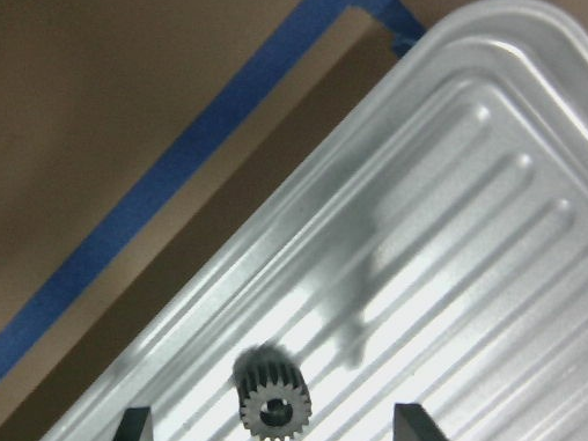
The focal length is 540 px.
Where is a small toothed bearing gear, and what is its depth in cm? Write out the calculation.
Position in the image: (271, 386)
Opposite edges: (260, 348), (283, 440)
Apparent size = √((283 - 260)² + (440 - 348)²) = 95 px
Real size ≈ 2.7 cm
Depth = focal length × real size / apparent size = 540 × 2.7 / 95 = 15.3 cm
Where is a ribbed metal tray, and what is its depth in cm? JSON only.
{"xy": [420, 264], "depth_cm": 16.0}
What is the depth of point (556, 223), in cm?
15.9
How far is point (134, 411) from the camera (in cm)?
14.8
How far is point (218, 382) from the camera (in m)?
0.167
